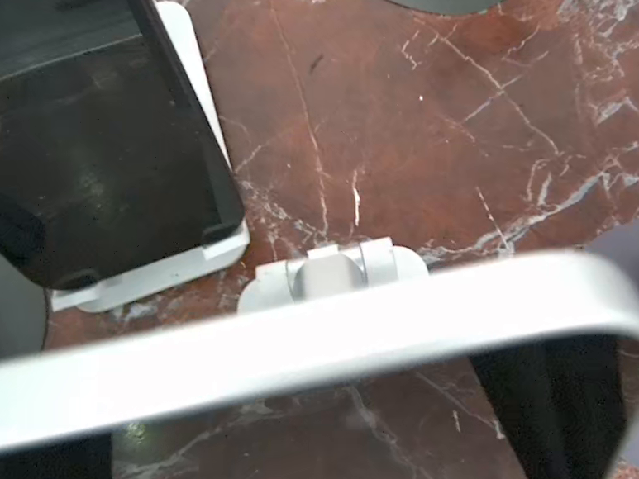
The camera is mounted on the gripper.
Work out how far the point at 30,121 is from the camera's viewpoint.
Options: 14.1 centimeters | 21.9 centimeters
14.1 centimeters

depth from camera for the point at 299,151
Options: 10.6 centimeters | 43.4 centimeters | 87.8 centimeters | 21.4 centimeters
21.4 centimeters

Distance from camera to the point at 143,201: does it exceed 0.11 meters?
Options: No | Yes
Yes

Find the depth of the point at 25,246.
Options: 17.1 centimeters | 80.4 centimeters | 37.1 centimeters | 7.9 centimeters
17.1 centimeters

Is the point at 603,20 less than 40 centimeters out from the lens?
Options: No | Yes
Yes

